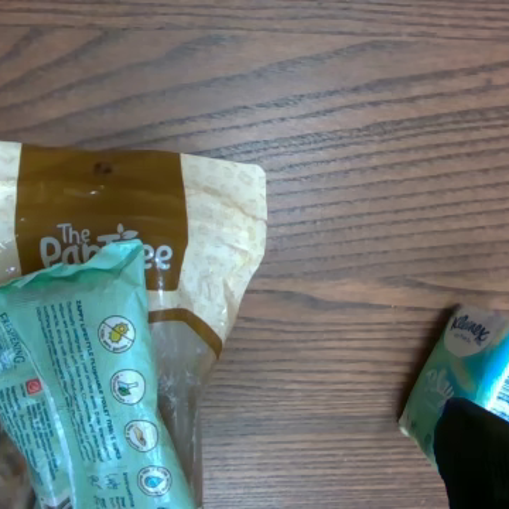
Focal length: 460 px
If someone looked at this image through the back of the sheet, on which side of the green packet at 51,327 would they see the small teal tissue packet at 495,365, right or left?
Left.
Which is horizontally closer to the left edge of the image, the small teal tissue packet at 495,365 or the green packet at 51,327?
The green packet.
